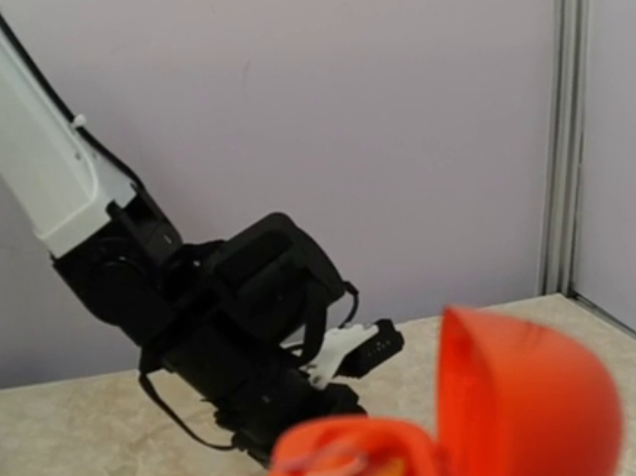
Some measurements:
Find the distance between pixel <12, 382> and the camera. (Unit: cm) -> 79.9 cm
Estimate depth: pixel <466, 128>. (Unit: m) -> 0.887 m
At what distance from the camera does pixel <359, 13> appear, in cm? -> 79.8 cm
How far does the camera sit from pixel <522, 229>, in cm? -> 96.2 cm
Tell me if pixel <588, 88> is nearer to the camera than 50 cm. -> no
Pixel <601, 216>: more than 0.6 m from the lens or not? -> yes
